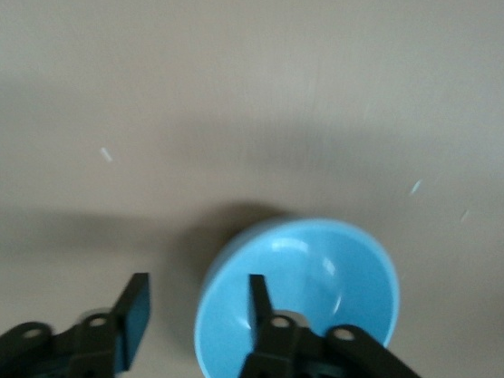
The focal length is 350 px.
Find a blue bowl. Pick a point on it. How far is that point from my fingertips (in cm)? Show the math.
Where the fingertips would meet: pixel (197, 307), depth ~ 16.4 cm
Blue bowl: pixel (326, 269), depth ~ 25.0 cm
Forward = object depth - fingertip depth = 25.0 - 16.4 = 8.6 cm
Right of the fingertips ~ 8.7 cm
Down from the fingertips ~ 0.6 cm
Total distance = sqrt(forward**2 + right**2 + down**2) = sqrt(8.6**2 + 8.7**2 + 0.6**2) = 12.2 cm
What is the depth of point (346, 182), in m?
0.249
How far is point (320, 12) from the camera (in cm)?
22.0
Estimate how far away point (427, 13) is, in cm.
23.4
